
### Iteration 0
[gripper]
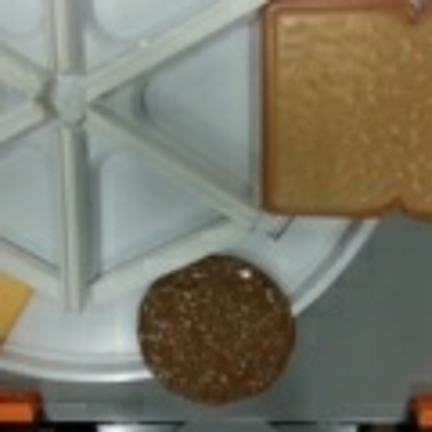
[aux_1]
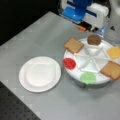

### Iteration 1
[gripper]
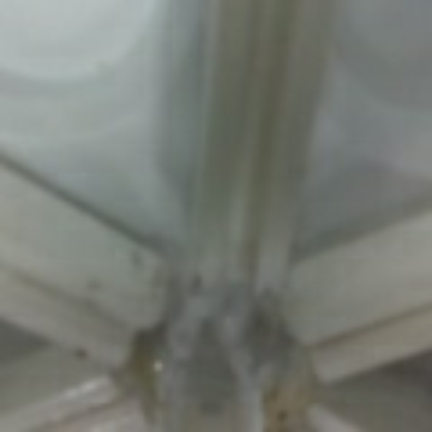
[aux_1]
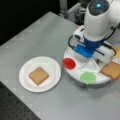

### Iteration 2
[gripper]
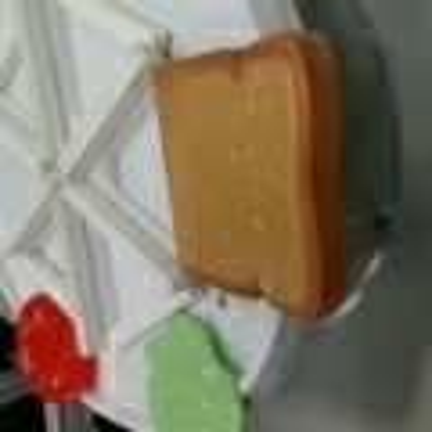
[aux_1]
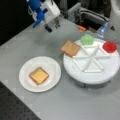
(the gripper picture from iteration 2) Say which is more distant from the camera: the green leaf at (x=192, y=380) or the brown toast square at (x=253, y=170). the green leaf
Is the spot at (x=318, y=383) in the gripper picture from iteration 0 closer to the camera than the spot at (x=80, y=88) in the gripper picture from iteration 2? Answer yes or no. no
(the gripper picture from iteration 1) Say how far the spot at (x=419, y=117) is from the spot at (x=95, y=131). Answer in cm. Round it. 3 centimetres
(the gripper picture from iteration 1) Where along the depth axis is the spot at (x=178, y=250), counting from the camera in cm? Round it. 6 centimetres
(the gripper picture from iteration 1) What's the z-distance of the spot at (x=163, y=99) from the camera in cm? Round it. 5 centimetres
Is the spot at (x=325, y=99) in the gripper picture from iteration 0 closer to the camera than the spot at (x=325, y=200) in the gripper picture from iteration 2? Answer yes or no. no
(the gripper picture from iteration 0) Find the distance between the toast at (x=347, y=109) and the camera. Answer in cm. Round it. 20 centimetres
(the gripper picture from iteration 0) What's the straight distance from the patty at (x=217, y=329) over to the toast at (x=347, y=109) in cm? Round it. 11 centimetres
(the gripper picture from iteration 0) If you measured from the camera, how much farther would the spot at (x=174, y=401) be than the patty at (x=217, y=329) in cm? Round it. 13 centimetres
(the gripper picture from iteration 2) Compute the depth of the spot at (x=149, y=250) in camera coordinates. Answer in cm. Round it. 23 centimetres
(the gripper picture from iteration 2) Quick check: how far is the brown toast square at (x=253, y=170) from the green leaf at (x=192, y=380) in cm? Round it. 11 centimetres
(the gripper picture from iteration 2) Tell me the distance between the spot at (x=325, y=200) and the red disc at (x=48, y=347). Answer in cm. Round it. 23 centimetres
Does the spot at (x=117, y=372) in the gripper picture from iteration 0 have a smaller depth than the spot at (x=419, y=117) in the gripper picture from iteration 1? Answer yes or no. no
